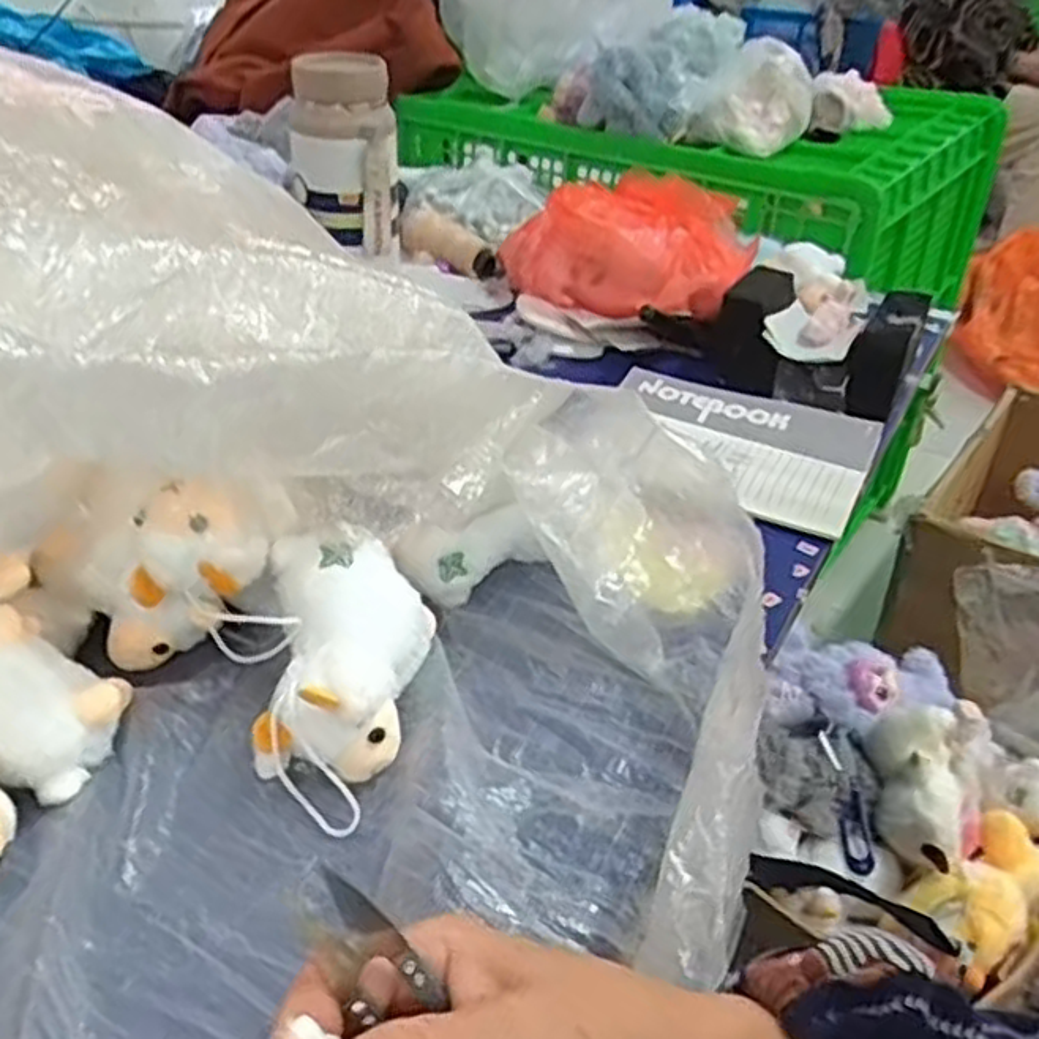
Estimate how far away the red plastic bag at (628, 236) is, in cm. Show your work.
Opposite edges: (508, 235), (751, 268)
Physical size ≈ 22.6 cm
Size in pixels = sqrt((751 - 508)^2 + (268 - 235)^2) = 245 px
Focal length ≈ 960 px
Depth = focal length * physical size / size in pixels = 960 * 22.6 / 245 = 88.6 cm
